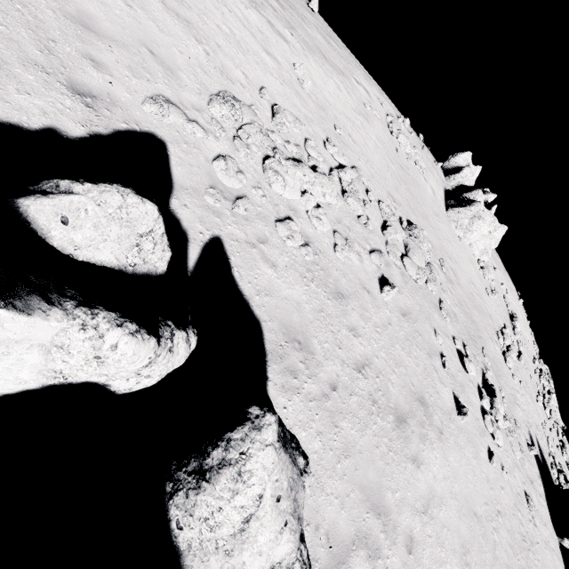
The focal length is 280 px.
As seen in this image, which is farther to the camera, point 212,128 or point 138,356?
point 212,128

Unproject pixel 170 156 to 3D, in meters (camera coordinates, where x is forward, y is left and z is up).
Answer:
(6.59, 2.65, 2.98)

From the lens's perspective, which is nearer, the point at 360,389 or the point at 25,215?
the point at 25,215

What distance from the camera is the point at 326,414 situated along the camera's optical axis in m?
6.65

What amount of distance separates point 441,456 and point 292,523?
29.0 feet

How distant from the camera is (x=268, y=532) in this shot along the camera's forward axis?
2.72 meters

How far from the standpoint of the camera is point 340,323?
8469 millimetres

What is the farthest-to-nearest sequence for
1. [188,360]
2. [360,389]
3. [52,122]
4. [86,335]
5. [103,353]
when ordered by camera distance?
[360,389] → [52,122] → [188,360] → [103,353] → [86,335]

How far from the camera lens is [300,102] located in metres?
12.6

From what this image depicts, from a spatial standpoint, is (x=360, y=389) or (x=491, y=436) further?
(x=491, y=436)

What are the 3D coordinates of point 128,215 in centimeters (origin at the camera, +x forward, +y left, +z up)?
(298, 164, 72)

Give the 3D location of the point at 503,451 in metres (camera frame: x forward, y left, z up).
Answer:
(13.78, -10.62, -8.07)

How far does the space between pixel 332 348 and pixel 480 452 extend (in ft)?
31.3

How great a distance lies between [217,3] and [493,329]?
81.5 ft

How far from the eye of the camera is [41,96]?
5141 mm

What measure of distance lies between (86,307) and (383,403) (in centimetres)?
821

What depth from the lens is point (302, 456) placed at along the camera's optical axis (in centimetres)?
391

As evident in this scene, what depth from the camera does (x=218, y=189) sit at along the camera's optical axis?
7199 millimetres

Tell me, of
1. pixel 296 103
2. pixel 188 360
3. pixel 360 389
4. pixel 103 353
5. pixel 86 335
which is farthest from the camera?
pixel 296 103

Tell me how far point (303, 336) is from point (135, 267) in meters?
4.74

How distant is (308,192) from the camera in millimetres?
9328

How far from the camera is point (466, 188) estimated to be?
26453 millimetres

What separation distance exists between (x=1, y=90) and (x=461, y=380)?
1717 centimetres
